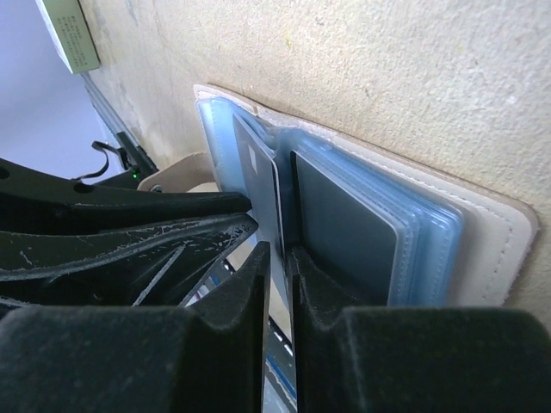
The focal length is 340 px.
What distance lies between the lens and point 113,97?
43.7 centimetres

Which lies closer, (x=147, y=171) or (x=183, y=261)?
(x=183, y=261)

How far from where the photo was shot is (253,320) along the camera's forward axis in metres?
0.070

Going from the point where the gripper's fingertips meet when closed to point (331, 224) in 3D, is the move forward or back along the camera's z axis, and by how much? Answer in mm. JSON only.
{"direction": "back", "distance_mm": 32}

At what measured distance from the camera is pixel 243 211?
0.175 metres

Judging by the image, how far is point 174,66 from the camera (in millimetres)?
203

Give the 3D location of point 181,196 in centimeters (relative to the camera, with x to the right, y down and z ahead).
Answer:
(-5.0, -0.7, 17.0)

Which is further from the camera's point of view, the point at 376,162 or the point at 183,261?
the point at 183,261

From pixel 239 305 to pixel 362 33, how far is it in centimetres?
7.3

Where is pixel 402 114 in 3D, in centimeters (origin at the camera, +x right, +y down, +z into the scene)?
(3.0, -2.4, 8.4)

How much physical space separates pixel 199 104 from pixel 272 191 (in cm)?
6.5

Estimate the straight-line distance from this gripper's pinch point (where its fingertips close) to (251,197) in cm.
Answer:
3.3

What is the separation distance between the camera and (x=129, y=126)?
43.3 cm

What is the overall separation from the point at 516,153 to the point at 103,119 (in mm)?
636

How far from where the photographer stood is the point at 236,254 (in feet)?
0.892

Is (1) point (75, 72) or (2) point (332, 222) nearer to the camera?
(2) point (332, 222)

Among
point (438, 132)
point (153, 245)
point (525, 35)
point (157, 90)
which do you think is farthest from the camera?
point (157, 90)

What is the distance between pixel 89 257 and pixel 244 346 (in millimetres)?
110

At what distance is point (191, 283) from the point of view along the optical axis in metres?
0.177

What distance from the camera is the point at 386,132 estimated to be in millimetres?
91

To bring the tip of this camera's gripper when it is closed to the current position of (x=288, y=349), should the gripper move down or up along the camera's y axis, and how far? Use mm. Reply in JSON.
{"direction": "down", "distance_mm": 89}

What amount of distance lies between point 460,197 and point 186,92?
17.4 centimetres

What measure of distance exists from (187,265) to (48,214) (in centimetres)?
6.6

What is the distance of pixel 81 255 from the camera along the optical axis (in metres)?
0.136

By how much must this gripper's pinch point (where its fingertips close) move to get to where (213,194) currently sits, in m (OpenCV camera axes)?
(-0.033, -0.025, 0.025)

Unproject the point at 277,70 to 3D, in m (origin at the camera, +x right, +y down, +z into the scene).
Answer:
(-0.001, -0.050, 0.120)

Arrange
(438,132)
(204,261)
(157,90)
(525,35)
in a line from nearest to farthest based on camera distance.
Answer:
(525,35), (438,132), (204,261), (157,90)
